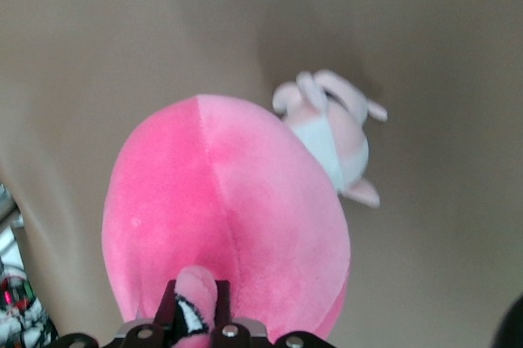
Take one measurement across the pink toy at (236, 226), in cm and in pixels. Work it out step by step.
Physical size: about 12.0 cm
Endpoints: (113, 286), (330, 181)
Size in pixels = sqrt((330 - 113)^2 + (286 - 181)^2) = 241 px
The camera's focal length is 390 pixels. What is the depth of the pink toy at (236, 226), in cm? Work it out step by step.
Distance = focal length * physical size / size in pixels = 390 * 12.0 / 241 = 19.4 cm
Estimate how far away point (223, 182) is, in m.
0.183
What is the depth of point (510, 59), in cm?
49.6
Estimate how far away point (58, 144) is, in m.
0.563
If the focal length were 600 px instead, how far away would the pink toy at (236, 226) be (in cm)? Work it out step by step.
Distance = focal length * physical size / size in pixels = 600 * 12.0 / 241 = 29.9 cm
